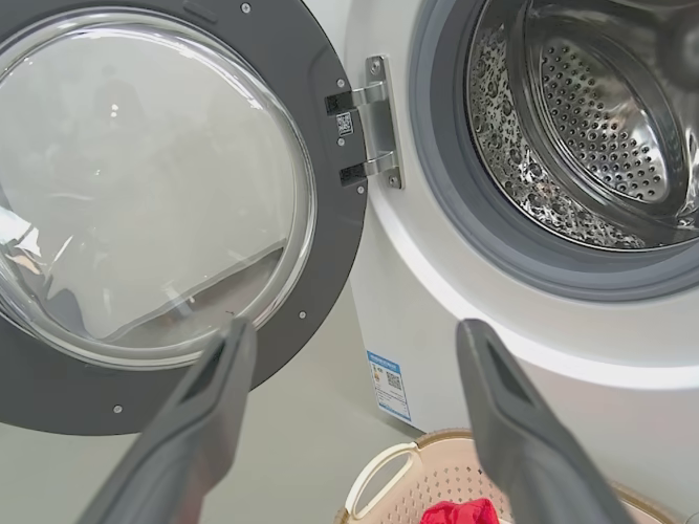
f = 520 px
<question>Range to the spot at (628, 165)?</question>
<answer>84.7 centimetres</answer>
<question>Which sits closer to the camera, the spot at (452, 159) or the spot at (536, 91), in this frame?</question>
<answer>the spot at (452, 159)</answer>
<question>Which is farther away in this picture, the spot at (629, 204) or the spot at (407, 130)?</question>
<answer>the spot at (629, 204)</answer>
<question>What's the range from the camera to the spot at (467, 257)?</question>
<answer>58.8 centimetres</answer>
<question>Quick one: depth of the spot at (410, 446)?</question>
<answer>57.4 centimetres</answer>
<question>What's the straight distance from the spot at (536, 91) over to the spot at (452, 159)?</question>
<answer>43.0 centimetres</answer>
